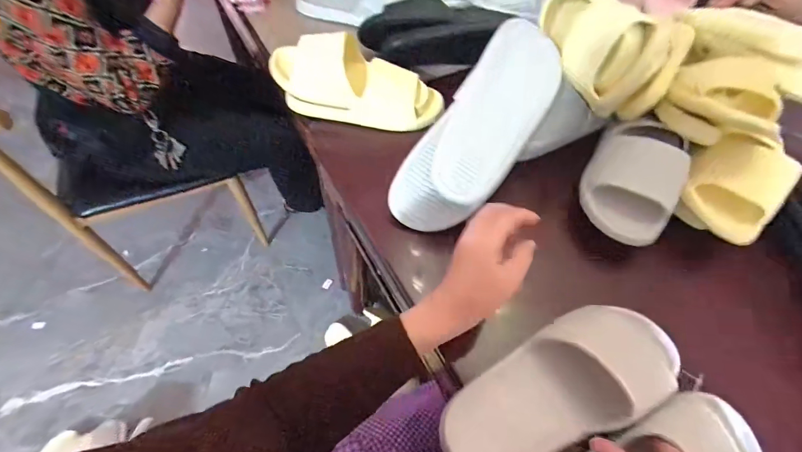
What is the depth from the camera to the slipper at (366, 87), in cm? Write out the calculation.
Opposite edges: (268, 65), (443, 97)
True size across the view: about 27.2 cm
Size in the image = sqrt((443 - 268)^2 + (97 - 65)^2) = 178 px
Focal length: about 370 px
Depth = focal length * true size / size in the image = 370 * 27.2 / 178 = 56.5 cm
